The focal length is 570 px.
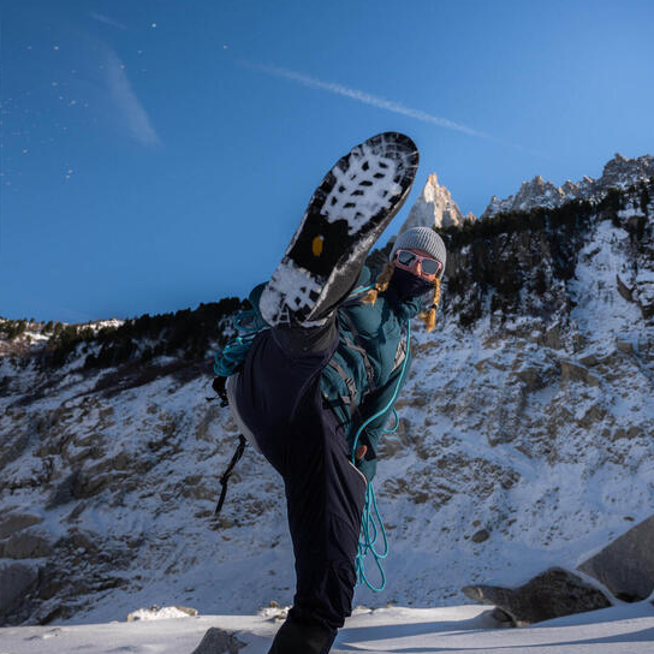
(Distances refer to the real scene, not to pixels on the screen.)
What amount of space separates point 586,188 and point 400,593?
32.7 m

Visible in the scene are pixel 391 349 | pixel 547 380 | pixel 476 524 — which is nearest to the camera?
pixel 391 349

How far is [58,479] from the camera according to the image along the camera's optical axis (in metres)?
13.9

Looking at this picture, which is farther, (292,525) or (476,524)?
(476,524)

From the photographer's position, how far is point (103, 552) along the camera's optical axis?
464 inches

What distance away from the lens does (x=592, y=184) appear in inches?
1374

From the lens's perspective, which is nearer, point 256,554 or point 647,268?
point 256,554

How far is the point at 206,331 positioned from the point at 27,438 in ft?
19.1

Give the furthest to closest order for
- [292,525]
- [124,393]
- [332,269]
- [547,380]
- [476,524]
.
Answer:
[124,393], [547,380], [476,524], [292,525], [332,269]

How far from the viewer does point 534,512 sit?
35.0ft

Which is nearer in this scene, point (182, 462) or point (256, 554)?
point (256, 554)

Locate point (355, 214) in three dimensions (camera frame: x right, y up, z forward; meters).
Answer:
(0.06, 0.22, 1.15)

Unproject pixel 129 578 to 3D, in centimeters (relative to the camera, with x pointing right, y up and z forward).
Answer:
(-405, -515, 1119)

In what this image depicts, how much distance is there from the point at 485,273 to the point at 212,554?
10.4 m

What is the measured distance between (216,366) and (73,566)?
12.2m

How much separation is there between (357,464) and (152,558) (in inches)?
456

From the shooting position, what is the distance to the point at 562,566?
4438mm

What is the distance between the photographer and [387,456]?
1258cm

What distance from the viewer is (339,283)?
1137 millimetres

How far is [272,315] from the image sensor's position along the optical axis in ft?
3.79

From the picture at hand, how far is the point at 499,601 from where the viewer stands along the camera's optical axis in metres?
4.34

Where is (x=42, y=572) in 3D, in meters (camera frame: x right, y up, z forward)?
(-5.97, -5.16, 11.53)

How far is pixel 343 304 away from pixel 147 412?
14.5m
